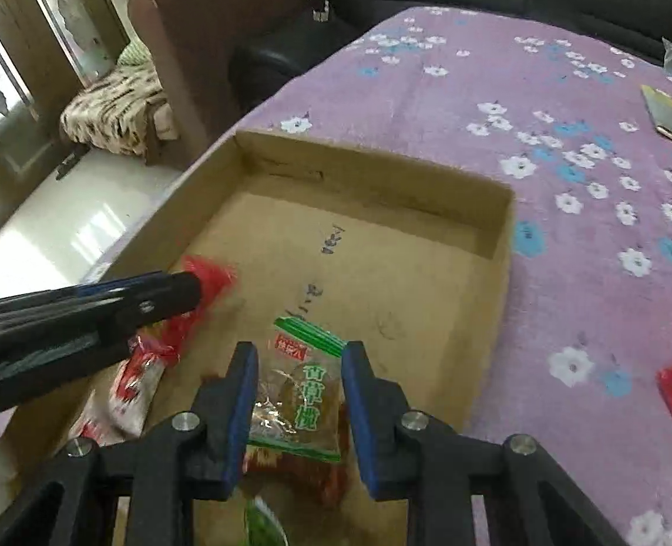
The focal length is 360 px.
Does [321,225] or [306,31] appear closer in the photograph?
[321,225]

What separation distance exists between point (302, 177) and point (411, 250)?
98mm

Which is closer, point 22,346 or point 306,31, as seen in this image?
point 22,346

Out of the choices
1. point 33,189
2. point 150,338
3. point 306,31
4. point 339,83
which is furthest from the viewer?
point 33,189

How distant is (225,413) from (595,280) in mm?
211

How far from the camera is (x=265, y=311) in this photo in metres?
0.20

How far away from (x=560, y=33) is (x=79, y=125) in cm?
238.4

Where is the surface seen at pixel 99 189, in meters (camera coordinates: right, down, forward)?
(-1.379, -0.482, 1.747)

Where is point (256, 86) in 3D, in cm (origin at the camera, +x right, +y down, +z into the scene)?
(-27.7, -67.6, 115.7)

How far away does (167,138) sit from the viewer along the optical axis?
1.35m

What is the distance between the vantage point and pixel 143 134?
4.388 ft

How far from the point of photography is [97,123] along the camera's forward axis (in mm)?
1531

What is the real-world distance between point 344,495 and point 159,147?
164.7 centimetres

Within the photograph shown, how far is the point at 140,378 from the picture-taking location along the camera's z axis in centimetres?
16.9

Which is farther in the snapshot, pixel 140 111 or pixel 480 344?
pixel 140 111

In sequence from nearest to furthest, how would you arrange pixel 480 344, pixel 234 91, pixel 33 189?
pixel 480 344
pixel 234 91
pixel 33 189

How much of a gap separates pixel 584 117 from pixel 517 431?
0.973 feet

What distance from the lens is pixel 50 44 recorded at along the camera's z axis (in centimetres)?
166.7

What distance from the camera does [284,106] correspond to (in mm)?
322

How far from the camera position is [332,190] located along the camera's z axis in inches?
9.64

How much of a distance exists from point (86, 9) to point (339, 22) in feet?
7.76

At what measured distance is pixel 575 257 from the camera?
0.19 m

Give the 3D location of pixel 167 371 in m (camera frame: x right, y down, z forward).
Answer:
(-0.095, 0.057, 0.185)
